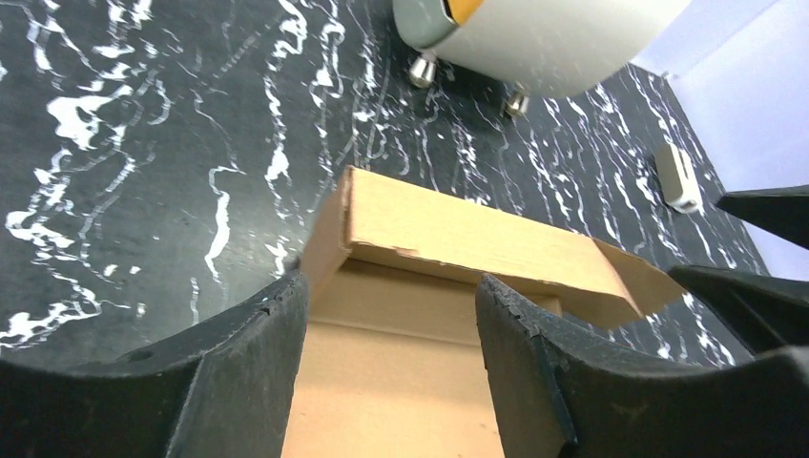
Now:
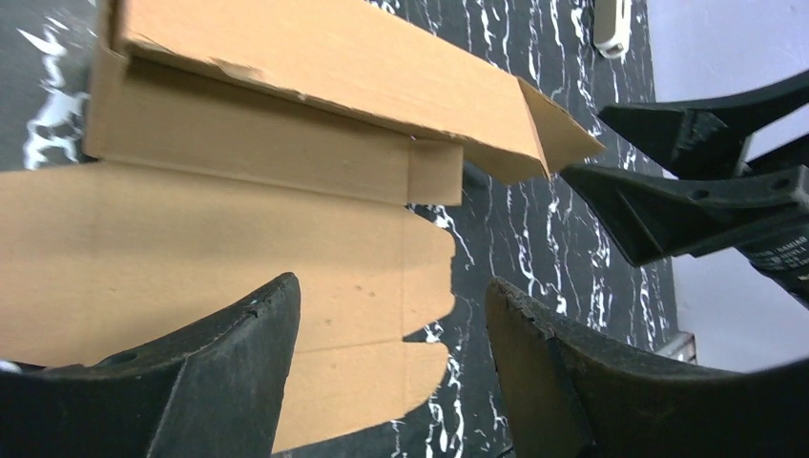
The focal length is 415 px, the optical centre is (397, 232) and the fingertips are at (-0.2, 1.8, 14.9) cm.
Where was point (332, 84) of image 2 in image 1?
[459, 255]
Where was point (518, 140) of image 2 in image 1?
[602, 284]
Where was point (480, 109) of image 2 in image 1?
[566, 263]
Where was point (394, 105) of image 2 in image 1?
[500, 265]
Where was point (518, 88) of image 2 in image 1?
[595, 246]
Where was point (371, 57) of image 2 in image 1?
[481, 236]
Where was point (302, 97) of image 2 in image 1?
[442, 264]
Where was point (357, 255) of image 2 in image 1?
[479, 395]
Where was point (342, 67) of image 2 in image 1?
[463, 244]
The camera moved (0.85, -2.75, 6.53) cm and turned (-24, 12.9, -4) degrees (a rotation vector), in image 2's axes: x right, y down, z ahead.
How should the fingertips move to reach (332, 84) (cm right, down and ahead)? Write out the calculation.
In image 1: (459, 255)
Lens distortion: small
Corrected for the turn = (459, 255) rotated by (24, -12.9, 4) degrees = (369, 75)
Parallax in x = 369 - 332 = 37 px
Pixels from centre = 369 - 397 = -28 px
Depth = (focal length · move right - pixels from centre · move ahead) / parallax = (415 · 0.85 - (-28) · 6.53) / 37 = (352.75 - (-182.84)) / 37 = 535.59 / 37 = 14.5 cm
Right of the camera = (x - centre x) · depth / focal length = (332 - 397) · 14.5 / 415 = -2.3 cm
Down from the camera = (y - centre y) · depth / focal length = (84 - 232) · 14.5 / 415 = -5.2 cm
From the fingertips = (right, down, depth) - fingertips = (-2.3, -5.2, 14.5) - (-0.2, 1.8, 14.9) = (-2.1, -7.0, -0.4) cm
If I closed now, would that point be between the fingertips? no
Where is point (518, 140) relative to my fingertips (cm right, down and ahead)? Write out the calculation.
In image 1: (602, 284)
Lens distortion: small, but the parallax is too slight for a reliable depth
Depth by eye ≈ 19.9 cm
Right of the camera = (x - centre x) · depth / focal length = (518 - 397) · 19.9 / 415 = 5.8 cm
Down from the camera = (y - centre y) · depth / focal length = (140 - 232) · 19.9 / 415 = -4.4 cm
From the fingertips = (right, down, depth) - fingertips = (5.8, -4.4, 19.9) - (-0.2, 1.8, 14.9) = (6.0, -6.2, 5.0) cm
If I closed now, would that point be between the fingertips? no
